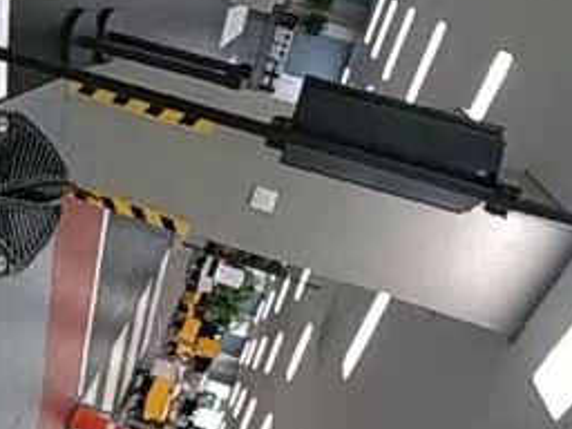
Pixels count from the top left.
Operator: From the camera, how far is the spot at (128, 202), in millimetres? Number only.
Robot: 2584
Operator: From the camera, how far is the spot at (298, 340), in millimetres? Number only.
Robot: 8437
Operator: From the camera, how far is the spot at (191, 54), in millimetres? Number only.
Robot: 2518
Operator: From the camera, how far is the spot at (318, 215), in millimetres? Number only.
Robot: 2543
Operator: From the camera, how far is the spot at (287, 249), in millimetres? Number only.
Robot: 2641
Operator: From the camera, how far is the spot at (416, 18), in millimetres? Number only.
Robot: 7257
